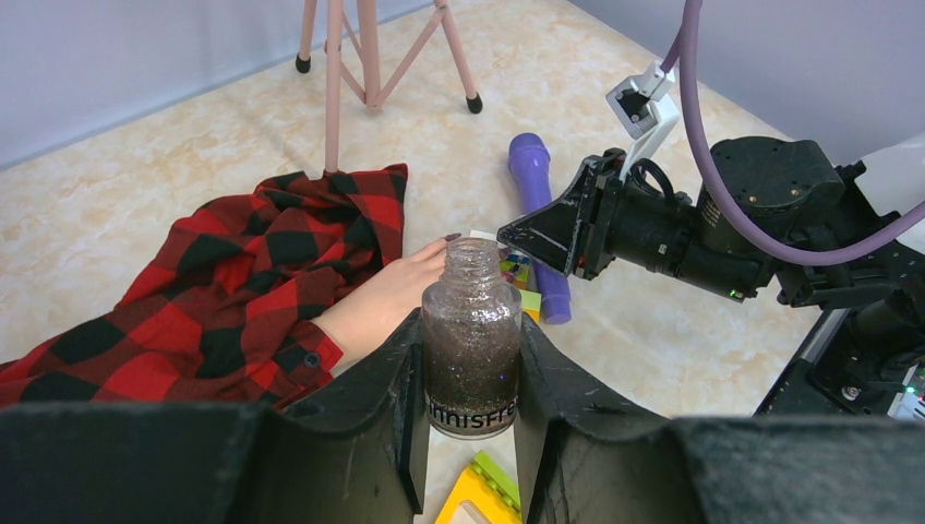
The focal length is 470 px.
The gripper's maximum opening is 1 centimeter. Is the bottle too wide to go between the fingers? (yes/no) -> Yes.
The purple toy microphone is staying where it is; to get the bottle there, must it go farther from the camera or closer to it? -> Farther.
relative to the bottle, is the purple toy microphone down or up in the photo -> Up.
